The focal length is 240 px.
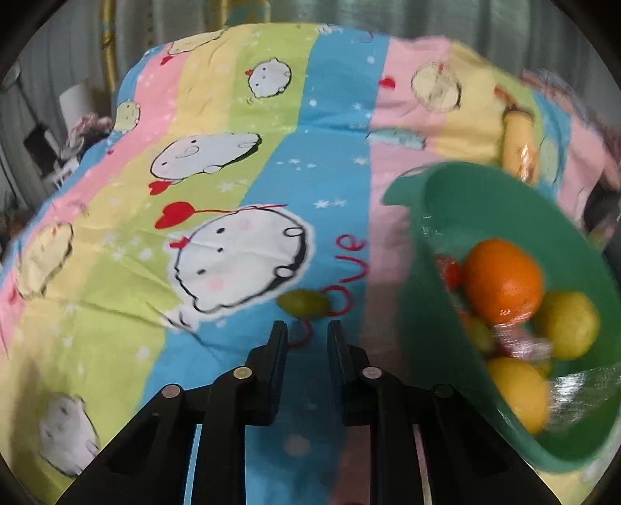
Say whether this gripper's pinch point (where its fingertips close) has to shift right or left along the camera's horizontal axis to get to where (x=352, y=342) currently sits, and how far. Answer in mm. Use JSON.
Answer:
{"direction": "right", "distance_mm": 25}

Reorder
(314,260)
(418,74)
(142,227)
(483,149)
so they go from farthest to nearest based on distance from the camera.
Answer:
(483,149), (418,74), (142,227), (314,260)

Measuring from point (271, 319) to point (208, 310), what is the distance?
1.67 inches

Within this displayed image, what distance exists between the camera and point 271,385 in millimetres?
75

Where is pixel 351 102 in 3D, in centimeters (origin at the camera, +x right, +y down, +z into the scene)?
(6.9, -26.1, 31.6)

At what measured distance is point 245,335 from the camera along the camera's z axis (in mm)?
134

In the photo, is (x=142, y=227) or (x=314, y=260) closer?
(x=314, y=260)

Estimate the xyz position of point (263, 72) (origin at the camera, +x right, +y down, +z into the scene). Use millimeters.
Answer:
(-75, -323, 300)

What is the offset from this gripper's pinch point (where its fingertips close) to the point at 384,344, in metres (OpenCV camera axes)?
(0.044, 0.011, 0.004)

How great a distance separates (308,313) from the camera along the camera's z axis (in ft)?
0.475

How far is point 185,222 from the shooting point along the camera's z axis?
195 mm

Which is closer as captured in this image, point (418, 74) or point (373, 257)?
point (373, 257)

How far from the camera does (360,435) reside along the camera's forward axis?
0.099m

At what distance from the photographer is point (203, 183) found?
0.234 metres

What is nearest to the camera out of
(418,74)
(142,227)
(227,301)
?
(227,301)

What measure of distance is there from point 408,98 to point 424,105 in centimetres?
2.8

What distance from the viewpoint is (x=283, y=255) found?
0.564 feet

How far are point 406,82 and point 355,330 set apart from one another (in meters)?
0.371

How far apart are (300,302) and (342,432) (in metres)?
0.082

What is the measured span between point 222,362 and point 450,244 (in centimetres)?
16.9

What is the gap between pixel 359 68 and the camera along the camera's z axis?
10.94 inches

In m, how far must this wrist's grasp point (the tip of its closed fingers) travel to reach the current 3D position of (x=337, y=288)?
0.039

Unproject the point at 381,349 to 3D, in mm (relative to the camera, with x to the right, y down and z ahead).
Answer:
(43, 49, 131)

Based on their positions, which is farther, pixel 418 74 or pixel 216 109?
pixel 216 109

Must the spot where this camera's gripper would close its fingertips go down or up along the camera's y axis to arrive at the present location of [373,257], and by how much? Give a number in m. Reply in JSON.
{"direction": "up", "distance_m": 0.042}

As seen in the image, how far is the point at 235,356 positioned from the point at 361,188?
0.186m

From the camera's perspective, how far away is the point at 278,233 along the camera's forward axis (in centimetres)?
18.6
